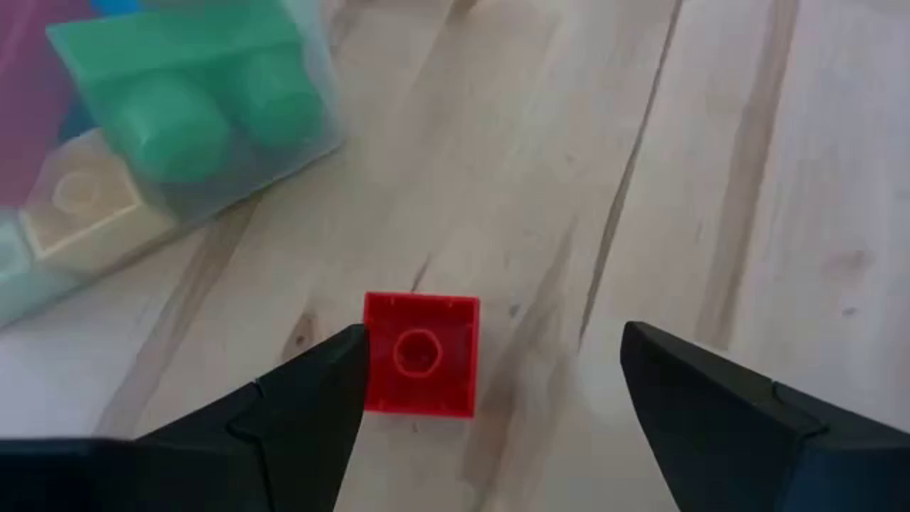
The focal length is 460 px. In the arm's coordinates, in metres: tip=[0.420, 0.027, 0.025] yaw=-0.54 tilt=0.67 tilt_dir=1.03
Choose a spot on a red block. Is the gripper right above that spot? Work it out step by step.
Red block: pixel (421, 326)
Spot straight below the gripper: (491, 359)
Offset right in the image: about -0.020 m
Offset up in the image: about 0.007 m
Image right, in the arm's axes = (cos(yaw), sin(yaw)) = (cos(-0.54), sin(-0.54)) = (0.858, -0.514)
Image up, in the arm's axes = (-sin(yaw), cos(yaw)) = (0.514, 0.858)
Move = offset right * image right + offset up * image up = -0.020 * (0.858, -0.514) + 0.007 * (0.514, 0.858) = (-0.014, 0.016) m
Goal = tip + move = (0.420, 0.027) + (-0.014, 0.016) = (0.406, 0.043) m
Length of the move = sqrt((-0.014)^2 + 0.016^2) = 0.021 m
Lined up (within 0.02 m)? 0.021 >= 0.02, so no
